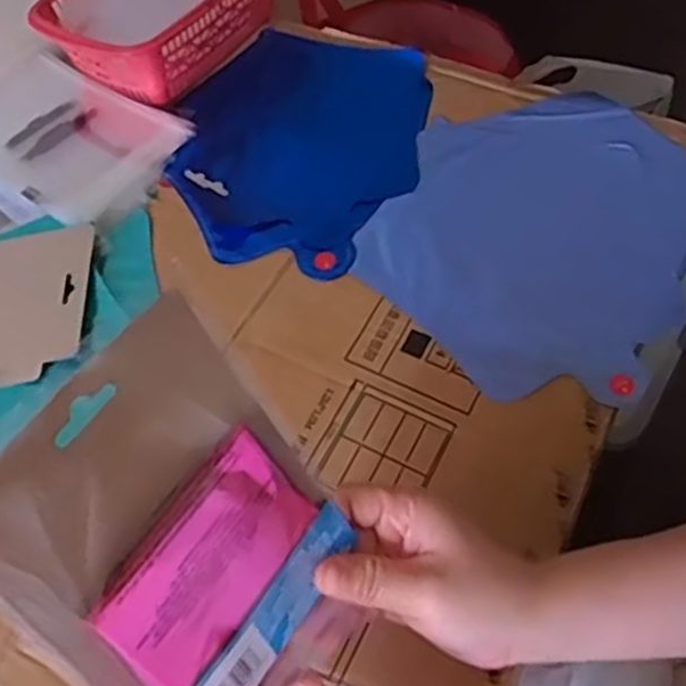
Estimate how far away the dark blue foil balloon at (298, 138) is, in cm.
66.1
